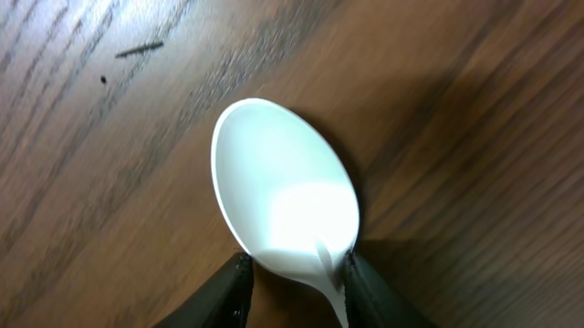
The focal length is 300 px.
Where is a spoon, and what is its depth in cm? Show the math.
Location: (285, 192)
Opposite edges: (250, 254), (341, 163)
Size in the image = √((341 - 250)² + (254 - 163)²) = 129 px
Physical size ≈ 4.3 cm
Depth = focal length × physical size / size in the image = 300 × 4.3 / 129 = 10.0 cm
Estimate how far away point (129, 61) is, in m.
0.08
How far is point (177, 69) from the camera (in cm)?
8.5
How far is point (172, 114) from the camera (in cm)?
8.8
